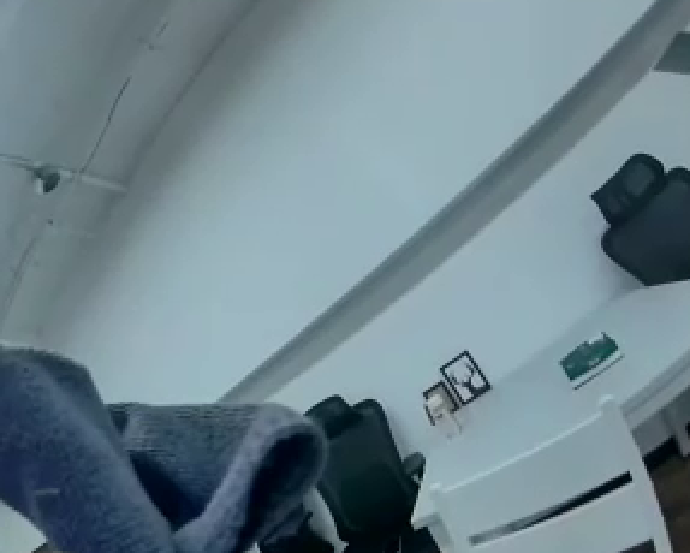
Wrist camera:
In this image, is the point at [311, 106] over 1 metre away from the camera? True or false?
True
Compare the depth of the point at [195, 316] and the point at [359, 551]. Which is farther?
point at [195, 316]
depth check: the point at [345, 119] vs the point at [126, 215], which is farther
point at [126, 215]
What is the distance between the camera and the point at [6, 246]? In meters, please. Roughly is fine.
1.8
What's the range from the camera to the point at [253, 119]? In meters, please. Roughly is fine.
2.0
